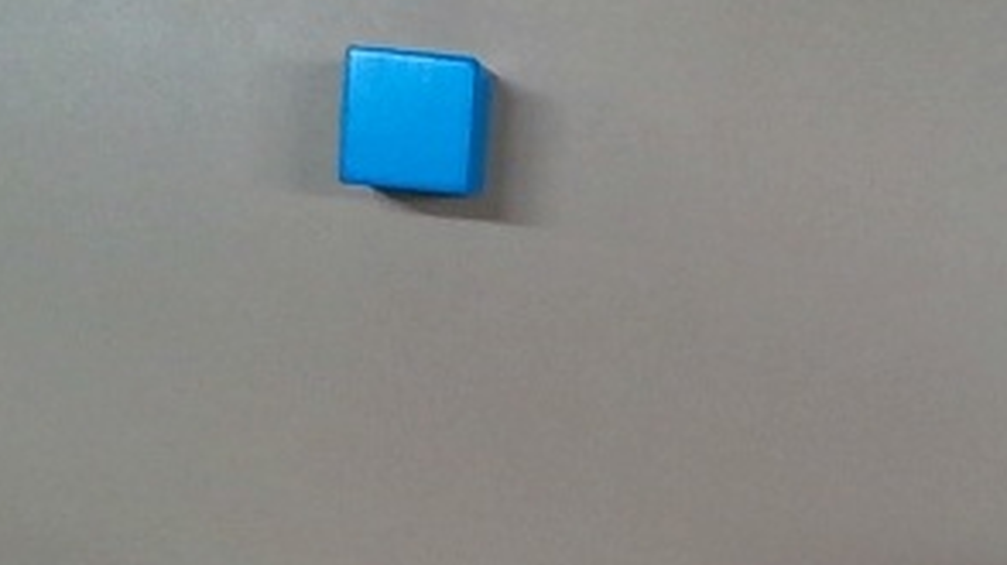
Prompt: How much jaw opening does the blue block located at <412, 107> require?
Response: ~5.2cm

